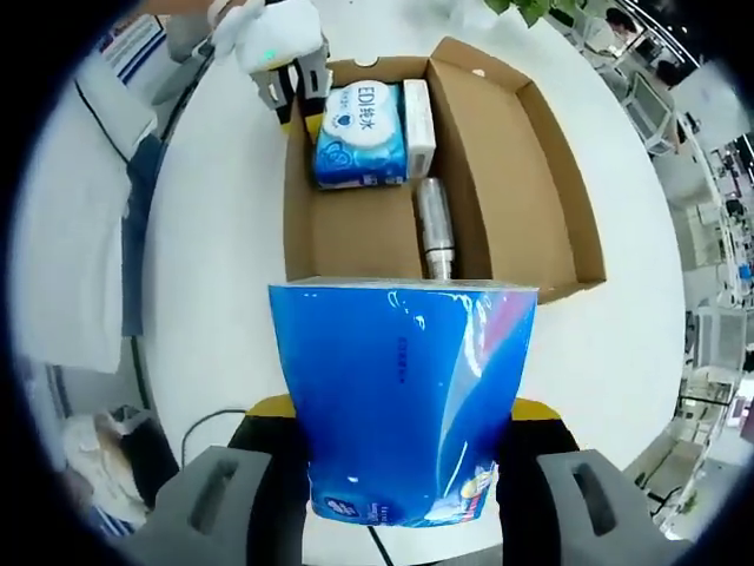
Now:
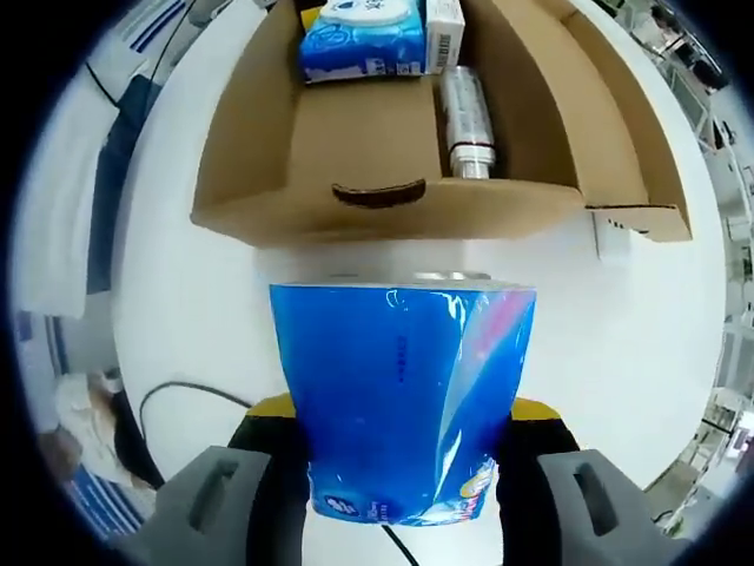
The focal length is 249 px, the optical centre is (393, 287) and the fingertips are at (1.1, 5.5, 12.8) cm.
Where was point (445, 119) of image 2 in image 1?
[422, 227]
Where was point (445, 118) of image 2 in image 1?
[422, 226]
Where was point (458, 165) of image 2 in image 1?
[431, 265]
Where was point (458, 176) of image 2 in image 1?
[432, 274]
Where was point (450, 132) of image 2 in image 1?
[425, 238]
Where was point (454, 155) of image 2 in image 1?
[428, 256]
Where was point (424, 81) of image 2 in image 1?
[405, 188]
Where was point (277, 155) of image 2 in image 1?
[300, 244]
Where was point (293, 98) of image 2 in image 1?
[310, 198]
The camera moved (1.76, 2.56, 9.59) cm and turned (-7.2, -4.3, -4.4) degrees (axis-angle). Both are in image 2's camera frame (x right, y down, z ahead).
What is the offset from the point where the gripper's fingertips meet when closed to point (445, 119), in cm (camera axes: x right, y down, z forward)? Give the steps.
In image 1: (422, 227)
Lens distortion: too large to triangulate
Depth by eye ≈ 13.6 cm
Right of the camera ≈ 3.5 cm
Down from the camera ≈ -11.2 cm
Offset = (right, down, depth) − fingertips = (3.5, -11.2, 13.6) − (1.1, 5.5, 12.8) = (2.4, -16.7, 0.8) cm
Is that point where the fingertips would close? no
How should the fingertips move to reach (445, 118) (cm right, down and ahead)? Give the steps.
In image 1: (422, 226)
Lens distortion: too large to triangulate
Depth by eye ≈ 13.6 cm
Right of the camera ≈ 3.5 cm
Down from the camera ≈ -11.3 cm
Offset = (right, down, depth) − fingertips = (3.5, -11.3, 13.6) − (1.1, 5.5, 12.8) = (2.4, -16.8, 0.8) cm
Is that point where the fingertips would close? no
